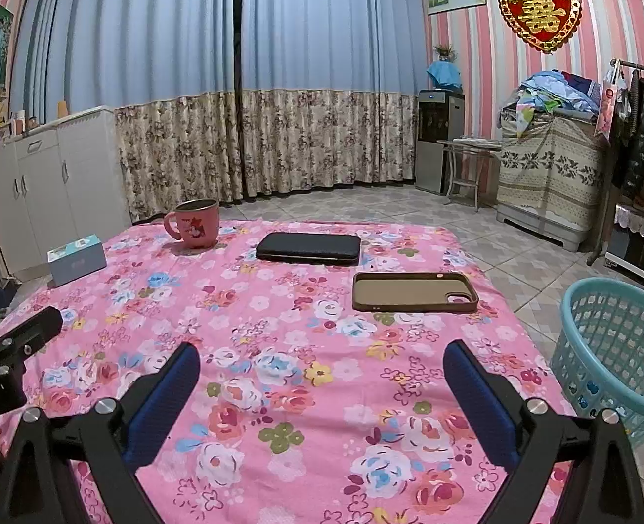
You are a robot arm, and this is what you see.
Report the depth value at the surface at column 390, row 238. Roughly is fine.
About 51 cm.
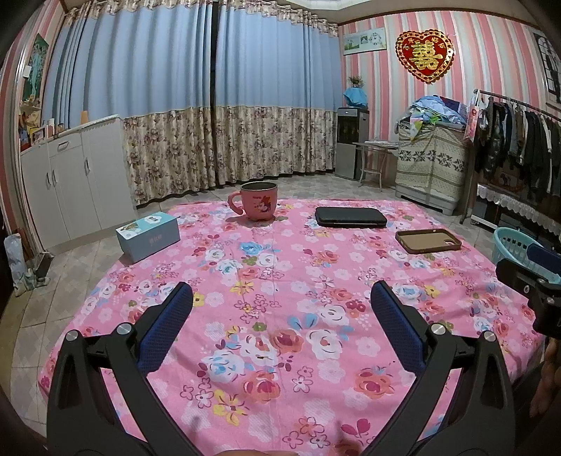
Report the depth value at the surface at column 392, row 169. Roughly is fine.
About 243 cm.
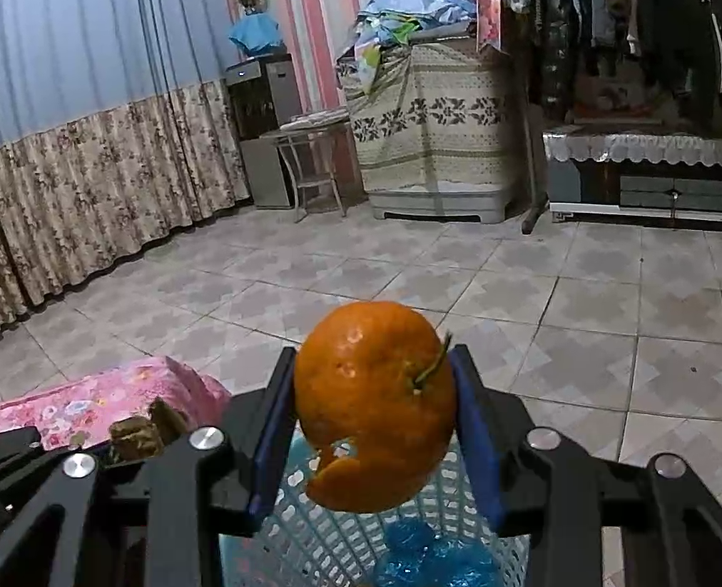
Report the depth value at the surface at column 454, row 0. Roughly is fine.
About 161 cm.
